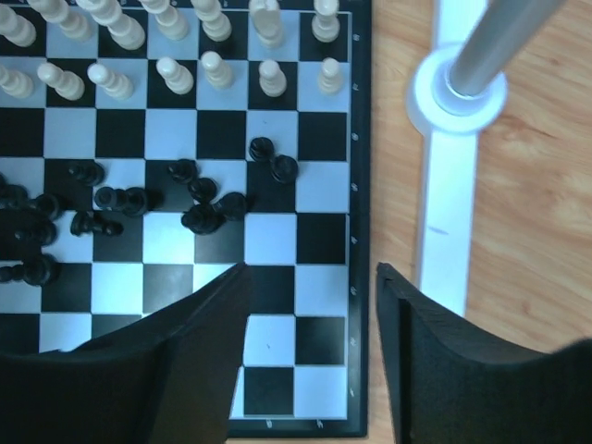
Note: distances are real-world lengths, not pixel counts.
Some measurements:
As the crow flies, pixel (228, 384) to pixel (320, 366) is 14.9 centimetres.
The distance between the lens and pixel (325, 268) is 24.9 centimetres.
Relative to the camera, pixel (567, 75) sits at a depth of 25.6 centimetres.
